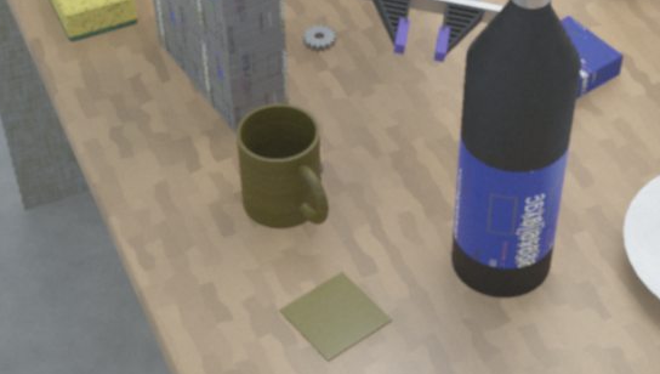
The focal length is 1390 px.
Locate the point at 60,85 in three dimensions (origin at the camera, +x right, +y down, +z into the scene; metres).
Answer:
(-0.271, -0.102, 1.400)

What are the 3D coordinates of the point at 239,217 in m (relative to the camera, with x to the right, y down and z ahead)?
(-0.083, 0.028, 1.272)

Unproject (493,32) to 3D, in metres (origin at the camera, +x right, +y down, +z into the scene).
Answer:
(0.121, -0.115, 1.037)

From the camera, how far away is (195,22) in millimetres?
1315

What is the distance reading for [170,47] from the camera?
141.6 centimetres

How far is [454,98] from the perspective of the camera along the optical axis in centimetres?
137.7

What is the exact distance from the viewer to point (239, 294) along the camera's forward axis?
1.209 metres

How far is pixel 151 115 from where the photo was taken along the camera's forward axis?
1.368 metres

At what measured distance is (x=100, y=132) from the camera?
4.436 feet

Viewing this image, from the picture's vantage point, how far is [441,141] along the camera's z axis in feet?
4.385

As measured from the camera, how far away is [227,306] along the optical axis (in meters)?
1.200

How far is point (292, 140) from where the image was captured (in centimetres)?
127.6
